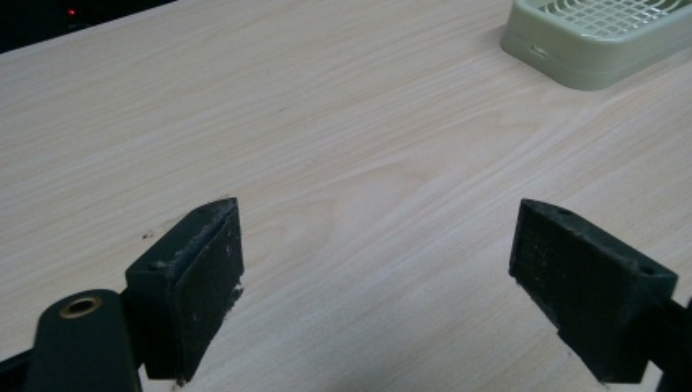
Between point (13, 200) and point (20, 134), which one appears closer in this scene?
point (13, 200)

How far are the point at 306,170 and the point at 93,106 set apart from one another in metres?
0.196

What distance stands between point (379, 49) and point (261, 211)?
6.73 inches

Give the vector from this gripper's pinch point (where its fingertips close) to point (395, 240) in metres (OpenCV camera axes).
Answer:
(0.015, 0.015, 0.065)

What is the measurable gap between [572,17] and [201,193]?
11.32 inches

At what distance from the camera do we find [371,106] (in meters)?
0.243

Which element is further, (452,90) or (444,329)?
(452,90)

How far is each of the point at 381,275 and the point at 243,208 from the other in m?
0.087

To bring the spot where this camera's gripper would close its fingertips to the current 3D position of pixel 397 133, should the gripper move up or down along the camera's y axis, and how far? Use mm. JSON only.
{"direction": "up", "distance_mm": 48}

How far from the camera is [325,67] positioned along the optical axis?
0.278 m

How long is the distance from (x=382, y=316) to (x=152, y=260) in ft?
0.371

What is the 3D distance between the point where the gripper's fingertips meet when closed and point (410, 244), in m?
0.069

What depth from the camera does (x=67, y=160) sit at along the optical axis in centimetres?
24.3

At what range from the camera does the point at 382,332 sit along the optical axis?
0.500ft

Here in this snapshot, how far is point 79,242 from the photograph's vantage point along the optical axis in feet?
0.652

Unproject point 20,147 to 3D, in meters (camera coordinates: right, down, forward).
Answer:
(-0.238, -0.035, 0.257)

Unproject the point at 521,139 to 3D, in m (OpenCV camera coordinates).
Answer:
(0.105, -0.034, 0.211)

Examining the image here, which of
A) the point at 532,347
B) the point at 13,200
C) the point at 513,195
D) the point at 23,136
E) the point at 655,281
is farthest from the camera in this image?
the point at 23,136

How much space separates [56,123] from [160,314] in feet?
0.961

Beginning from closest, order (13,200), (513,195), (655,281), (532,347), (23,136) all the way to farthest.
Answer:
(655,281)
(532,347)
(513,195)
(13,200)
(23,136)

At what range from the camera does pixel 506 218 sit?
180mm

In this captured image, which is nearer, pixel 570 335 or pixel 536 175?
pixel 570 335

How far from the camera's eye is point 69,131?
0.263 meters

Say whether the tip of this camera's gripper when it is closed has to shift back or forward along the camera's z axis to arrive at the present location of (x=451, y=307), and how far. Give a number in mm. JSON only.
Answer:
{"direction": "forward", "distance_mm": 42}

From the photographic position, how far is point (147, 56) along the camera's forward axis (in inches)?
12.58

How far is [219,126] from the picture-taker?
0.248 meters

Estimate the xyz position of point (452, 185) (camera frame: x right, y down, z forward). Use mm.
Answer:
(59, -6, 196)
